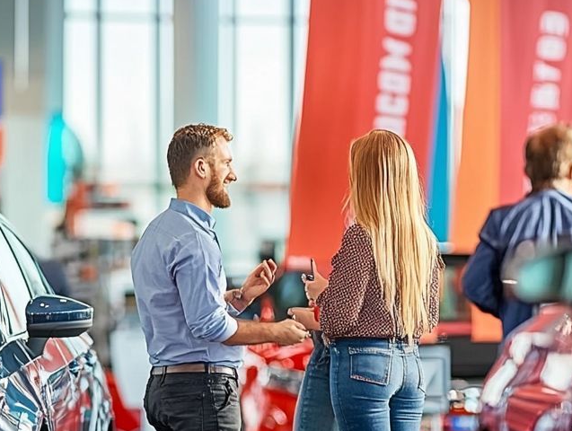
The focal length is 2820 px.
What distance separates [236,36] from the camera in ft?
170

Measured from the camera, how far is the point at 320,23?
19.5m

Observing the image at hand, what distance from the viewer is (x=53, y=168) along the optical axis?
113 ft

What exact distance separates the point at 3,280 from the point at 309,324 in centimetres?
113

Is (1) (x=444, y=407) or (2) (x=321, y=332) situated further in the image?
(1) (x=444, y=407)

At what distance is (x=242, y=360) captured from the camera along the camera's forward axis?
32.2ft

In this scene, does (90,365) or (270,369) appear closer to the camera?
(90,365)

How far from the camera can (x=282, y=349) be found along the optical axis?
17495mm

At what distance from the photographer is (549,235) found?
1208cm

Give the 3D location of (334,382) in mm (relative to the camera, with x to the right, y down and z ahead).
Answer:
(174, 601, 10111)

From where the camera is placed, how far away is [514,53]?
68.2 ft

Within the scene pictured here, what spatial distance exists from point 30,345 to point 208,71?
20138 mm

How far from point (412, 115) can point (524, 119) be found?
113 cm

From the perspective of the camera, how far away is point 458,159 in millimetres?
20748

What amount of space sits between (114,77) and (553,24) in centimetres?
3038

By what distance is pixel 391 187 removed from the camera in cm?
1008

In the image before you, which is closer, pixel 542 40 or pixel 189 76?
pixel 542 40

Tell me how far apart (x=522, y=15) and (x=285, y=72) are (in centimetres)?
3104

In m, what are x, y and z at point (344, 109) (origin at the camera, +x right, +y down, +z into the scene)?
(0.40, -0.73, 19.60)

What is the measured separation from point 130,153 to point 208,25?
67.4 ft

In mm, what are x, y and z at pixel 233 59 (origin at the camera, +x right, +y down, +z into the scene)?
(-967, -2841, 51426)

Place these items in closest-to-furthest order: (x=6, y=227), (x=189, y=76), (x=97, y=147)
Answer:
(x=6, y=227)
(x=189, y=76)
(x=97, y=147)

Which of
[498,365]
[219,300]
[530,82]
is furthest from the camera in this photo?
[530,82]
